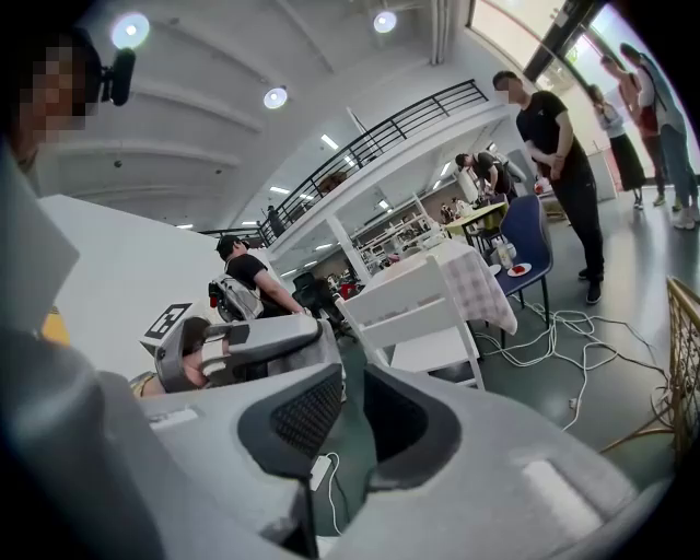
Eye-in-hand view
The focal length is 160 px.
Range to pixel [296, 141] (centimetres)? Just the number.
358
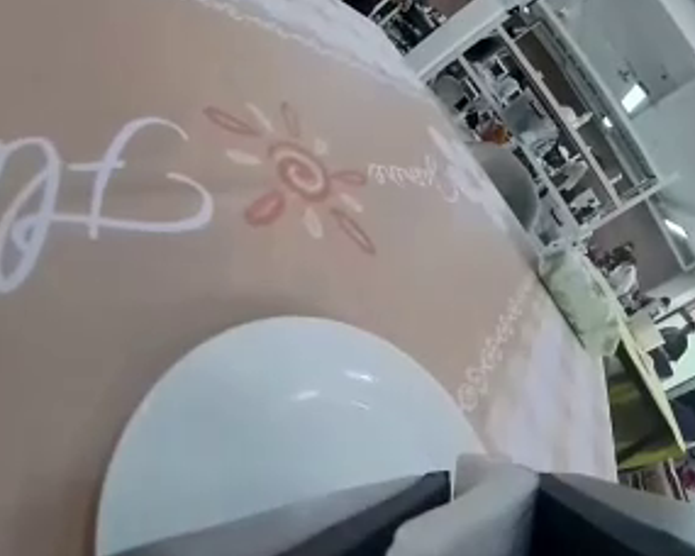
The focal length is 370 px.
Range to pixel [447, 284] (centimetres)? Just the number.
25
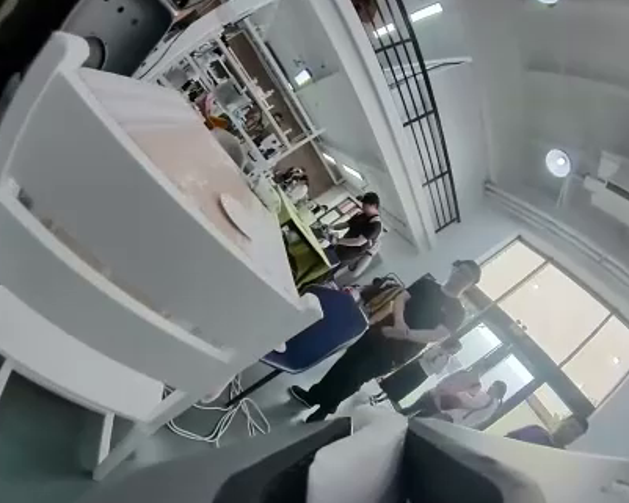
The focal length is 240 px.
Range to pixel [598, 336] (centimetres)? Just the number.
188
